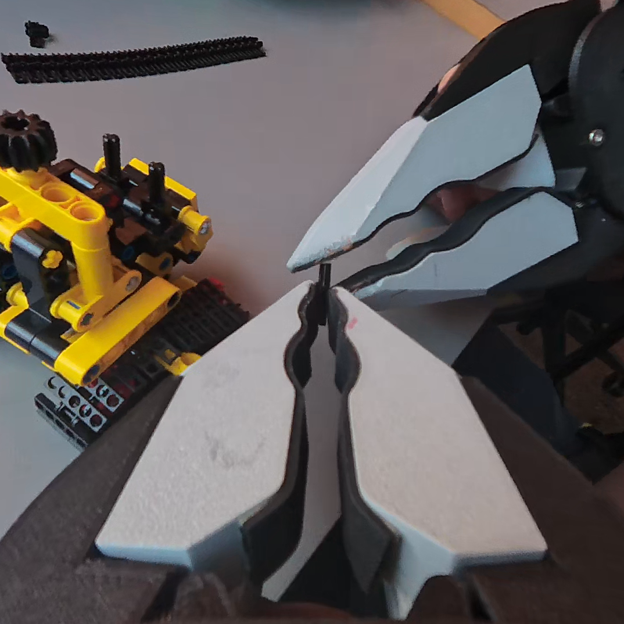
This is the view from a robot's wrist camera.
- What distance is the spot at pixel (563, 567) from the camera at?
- 2.4 inches
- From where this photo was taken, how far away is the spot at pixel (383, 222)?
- 6.1 inches
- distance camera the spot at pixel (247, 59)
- 12.3 inches
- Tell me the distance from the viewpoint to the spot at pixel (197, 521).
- 2.6 inches
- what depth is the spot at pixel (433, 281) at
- 6.4 inches
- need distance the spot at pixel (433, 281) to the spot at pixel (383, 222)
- 1.1 inches
